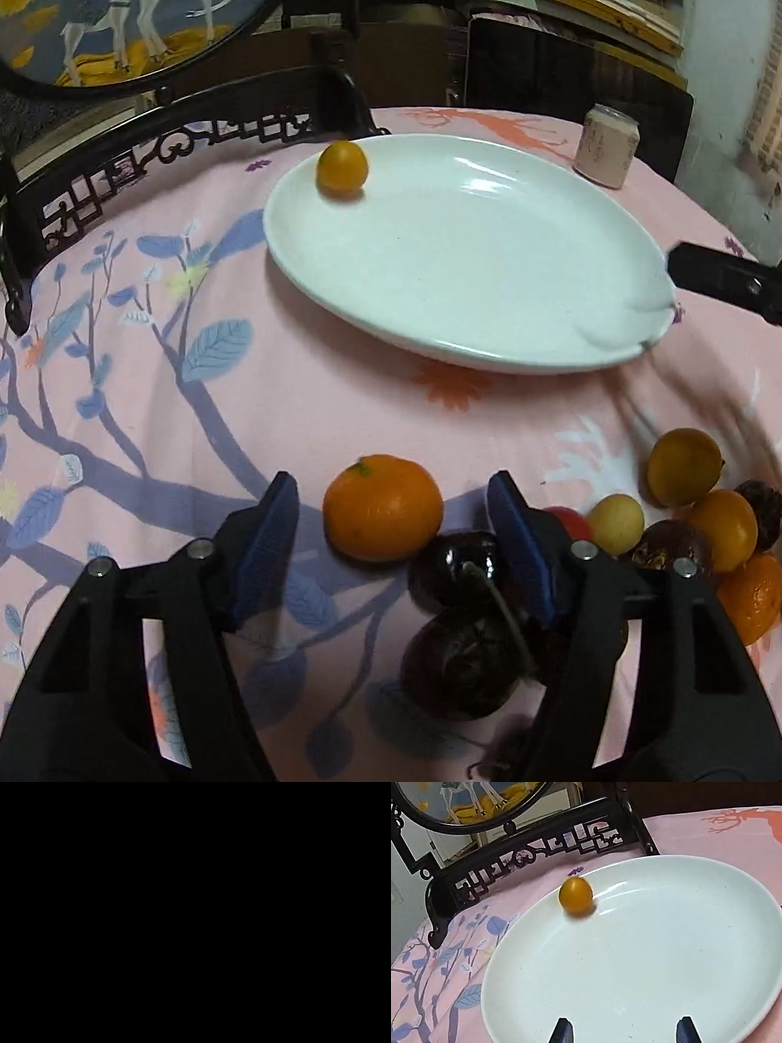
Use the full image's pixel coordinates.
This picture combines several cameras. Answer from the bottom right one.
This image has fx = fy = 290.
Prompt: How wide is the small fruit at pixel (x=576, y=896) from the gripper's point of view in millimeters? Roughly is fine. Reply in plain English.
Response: A gripper closing on the small fruit at pixel (x=576, y=896) needs an opening of about 38 mm.

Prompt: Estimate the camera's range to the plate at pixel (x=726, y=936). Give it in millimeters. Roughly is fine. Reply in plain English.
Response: The z-distance from the camera to the plate at pixel (x=726, y=936) is 237 mm.

